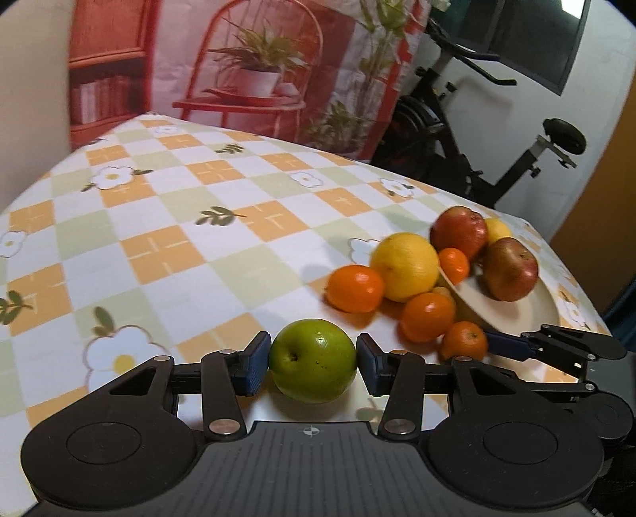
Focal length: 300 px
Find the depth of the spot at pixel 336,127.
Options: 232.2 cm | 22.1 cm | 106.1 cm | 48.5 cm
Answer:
106.1 cm
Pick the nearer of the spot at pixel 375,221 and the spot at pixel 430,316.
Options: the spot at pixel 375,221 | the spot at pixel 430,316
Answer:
the spot at pixel 430,316
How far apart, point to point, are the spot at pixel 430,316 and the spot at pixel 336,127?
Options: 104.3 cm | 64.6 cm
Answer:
104.3 cm
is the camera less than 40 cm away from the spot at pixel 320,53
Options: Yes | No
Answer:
No
